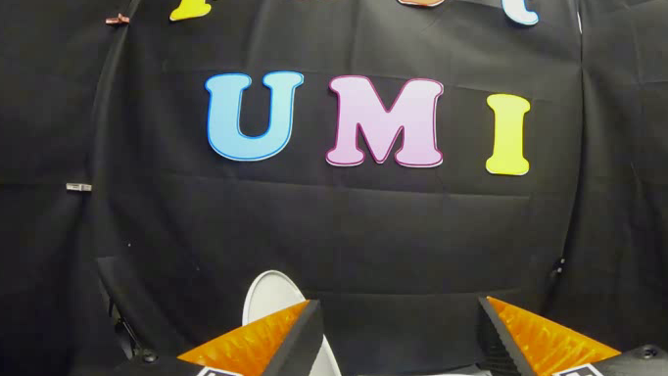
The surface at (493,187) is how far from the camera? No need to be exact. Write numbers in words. ninety-six centimetres
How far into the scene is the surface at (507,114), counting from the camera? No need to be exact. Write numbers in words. ninety-three centimetres
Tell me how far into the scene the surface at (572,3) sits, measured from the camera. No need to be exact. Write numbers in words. eighty-four centimetres
